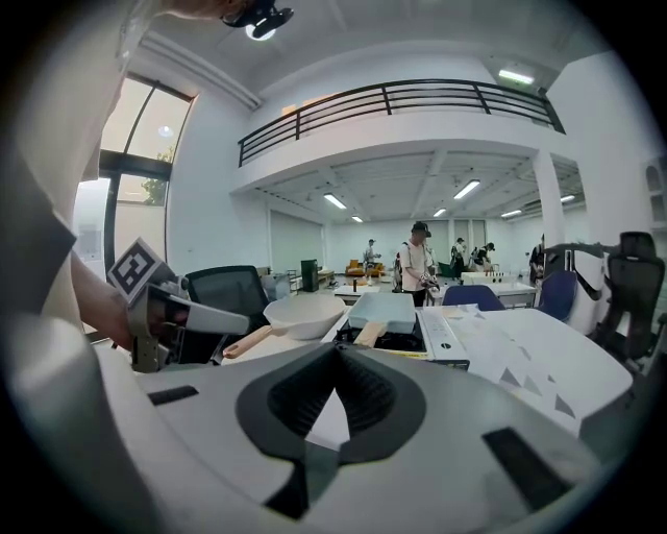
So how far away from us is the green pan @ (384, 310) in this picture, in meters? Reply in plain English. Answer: The green pan @ (384, 310) sits about 0.39 m away.
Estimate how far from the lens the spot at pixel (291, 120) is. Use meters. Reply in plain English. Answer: The camera is 2.29 m from the spot at pixel (291, 120).
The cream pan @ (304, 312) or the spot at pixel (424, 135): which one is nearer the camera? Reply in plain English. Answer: The nearer one is the cream pan @ (304, 312).
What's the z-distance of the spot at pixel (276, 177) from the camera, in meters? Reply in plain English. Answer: It's about 2.54 m away.
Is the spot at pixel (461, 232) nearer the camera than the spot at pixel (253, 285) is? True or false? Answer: False.
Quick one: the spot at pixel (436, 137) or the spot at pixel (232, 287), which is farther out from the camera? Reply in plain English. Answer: The spot at pixel (436, 137), it's more distant.
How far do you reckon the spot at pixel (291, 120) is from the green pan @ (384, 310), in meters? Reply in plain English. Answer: About 3.55 m apart.
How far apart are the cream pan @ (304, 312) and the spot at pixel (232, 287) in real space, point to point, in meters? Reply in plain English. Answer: About 0.55 m.
